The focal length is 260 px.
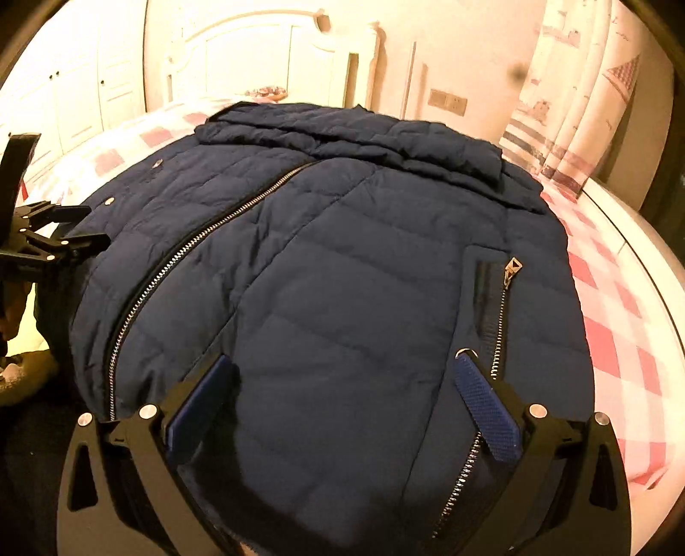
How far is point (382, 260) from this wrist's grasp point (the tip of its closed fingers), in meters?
0.056

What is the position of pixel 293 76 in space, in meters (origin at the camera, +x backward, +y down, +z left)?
(-1.012, -1.038, 0.251)

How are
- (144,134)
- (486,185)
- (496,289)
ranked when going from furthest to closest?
(144,134) → (486,185) → (496,289)

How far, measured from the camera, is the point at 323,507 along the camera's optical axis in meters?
0.066

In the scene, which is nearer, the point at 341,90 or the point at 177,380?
the point at 177,380

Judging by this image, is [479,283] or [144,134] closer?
[479,283]

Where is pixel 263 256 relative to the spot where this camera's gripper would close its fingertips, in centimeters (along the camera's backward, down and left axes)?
(-1.1, -5.1, 4.5)

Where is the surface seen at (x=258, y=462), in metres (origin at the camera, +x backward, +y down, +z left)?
(-0.076, 0.065, 0.031)

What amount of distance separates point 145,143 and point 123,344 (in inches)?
17.25

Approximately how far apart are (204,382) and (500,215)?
24.6 centimetres

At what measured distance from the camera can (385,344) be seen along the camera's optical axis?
0.368 ft

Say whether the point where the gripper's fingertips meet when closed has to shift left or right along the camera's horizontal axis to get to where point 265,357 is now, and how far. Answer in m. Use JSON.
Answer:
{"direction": "left", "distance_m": 0.033}

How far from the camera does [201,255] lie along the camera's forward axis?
0.135 meters

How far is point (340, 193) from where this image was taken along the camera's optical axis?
19.4 cm

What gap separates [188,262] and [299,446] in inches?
4.41

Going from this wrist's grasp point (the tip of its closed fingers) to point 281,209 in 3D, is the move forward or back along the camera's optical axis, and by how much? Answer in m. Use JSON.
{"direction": "forward", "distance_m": 0.044}

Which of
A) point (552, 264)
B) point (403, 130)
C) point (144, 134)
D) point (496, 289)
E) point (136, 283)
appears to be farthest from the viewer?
point (144, 134)

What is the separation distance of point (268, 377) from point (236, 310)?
0.037 m

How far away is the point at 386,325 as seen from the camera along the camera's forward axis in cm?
11.8

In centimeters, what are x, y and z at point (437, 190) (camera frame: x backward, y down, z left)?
(-21.6, -8.3, -8.4)

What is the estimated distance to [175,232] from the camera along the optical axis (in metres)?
0.147

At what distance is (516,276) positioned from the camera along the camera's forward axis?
0.493 ft

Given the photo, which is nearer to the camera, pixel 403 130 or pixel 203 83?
pixel 403 130

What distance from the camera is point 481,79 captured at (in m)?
0.775

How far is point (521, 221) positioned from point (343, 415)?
0.225m

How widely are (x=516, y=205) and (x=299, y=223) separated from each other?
213 mm

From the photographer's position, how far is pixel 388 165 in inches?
9.62
